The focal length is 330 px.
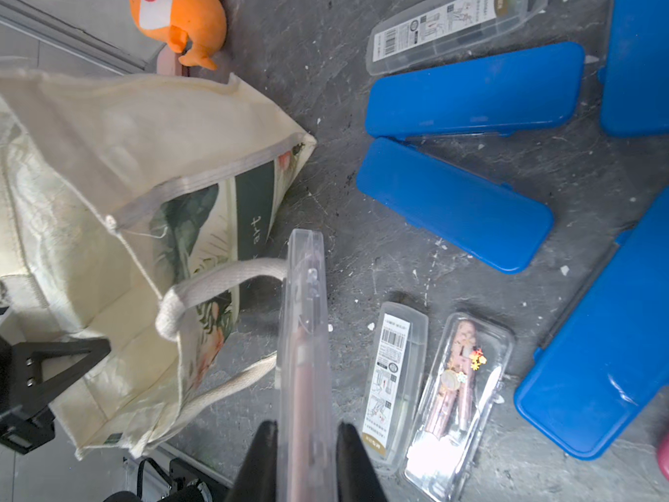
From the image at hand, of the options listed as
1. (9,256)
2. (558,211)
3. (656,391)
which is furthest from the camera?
(9,256)

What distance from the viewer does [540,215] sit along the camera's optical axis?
231 mm

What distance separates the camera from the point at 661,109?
19.9 cm

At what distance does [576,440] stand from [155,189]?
299 millimetres

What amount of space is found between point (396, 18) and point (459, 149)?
13.1 cm

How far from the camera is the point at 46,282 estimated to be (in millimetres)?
293

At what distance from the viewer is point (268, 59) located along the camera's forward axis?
0.44 metres

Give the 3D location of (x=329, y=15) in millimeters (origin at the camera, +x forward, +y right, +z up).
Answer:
(379, -7, 252)

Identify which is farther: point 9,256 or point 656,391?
point 9,256

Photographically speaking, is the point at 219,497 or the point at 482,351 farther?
the point at 219,497

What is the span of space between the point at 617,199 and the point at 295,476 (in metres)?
0.25

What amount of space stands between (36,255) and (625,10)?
1.551ft

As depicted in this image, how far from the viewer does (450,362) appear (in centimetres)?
27.6

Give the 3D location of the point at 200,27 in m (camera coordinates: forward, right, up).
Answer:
(0.470, -0.196, 0.304)

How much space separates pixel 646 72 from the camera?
8.02 inches

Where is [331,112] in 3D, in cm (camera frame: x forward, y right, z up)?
(36.9, -0.5, 14.4)

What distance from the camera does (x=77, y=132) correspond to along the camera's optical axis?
195mm

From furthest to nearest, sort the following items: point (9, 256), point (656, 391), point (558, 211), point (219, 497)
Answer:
point (219, 497) > point (9, 256) > point (558, 211) > point (656, 391)

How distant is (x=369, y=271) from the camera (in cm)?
32.7

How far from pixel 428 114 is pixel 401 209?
7.6 centimetres

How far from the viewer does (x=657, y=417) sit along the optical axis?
0.21m

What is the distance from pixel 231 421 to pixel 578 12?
52.4cm
